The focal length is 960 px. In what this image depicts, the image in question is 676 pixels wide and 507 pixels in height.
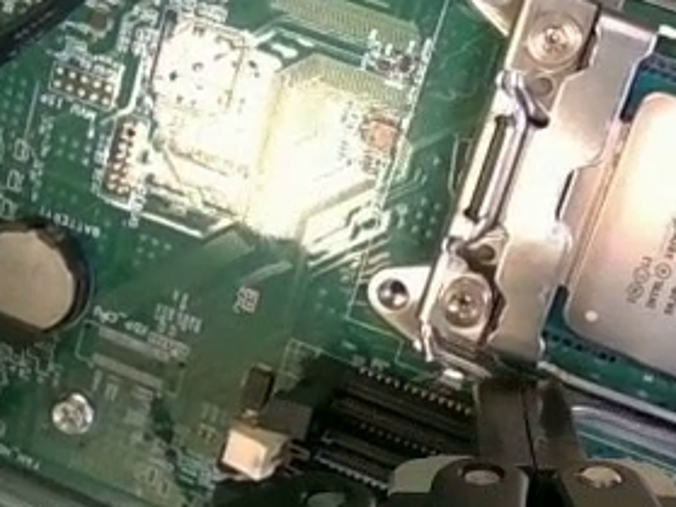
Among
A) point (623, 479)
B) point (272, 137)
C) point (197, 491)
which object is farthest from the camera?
point (197, 491)

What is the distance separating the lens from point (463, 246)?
0.520 ft

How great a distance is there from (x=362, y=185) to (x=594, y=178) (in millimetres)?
41

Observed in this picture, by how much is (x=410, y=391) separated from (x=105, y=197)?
0.218 feet

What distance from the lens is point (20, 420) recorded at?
199 mm

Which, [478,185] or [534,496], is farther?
[478,185]

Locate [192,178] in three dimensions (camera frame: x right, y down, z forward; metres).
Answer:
(-0.026, -0.014, 0.175)

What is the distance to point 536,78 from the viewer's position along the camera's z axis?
148 millimetres

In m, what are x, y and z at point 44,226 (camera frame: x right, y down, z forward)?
(-0.053, -0.005, 0.182)

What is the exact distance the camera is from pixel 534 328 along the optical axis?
0.16m

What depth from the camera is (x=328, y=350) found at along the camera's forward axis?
0.578 ft

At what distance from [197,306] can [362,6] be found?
6.3cm

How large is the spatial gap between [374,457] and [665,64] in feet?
0.28

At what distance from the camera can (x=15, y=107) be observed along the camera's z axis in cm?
18.2

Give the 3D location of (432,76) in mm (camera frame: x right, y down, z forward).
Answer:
(16, -30, 158)

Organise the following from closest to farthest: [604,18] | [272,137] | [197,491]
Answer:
[604,18]
[272,137]
[197,491]

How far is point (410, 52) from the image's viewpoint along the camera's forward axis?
158mm

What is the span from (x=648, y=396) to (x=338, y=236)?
0.06 metres

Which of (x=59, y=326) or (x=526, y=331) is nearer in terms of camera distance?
(x=526, y=331)

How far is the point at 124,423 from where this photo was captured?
19.3 cm

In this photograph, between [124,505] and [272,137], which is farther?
[124,505]

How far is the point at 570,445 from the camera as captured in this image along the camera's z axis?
0.13m
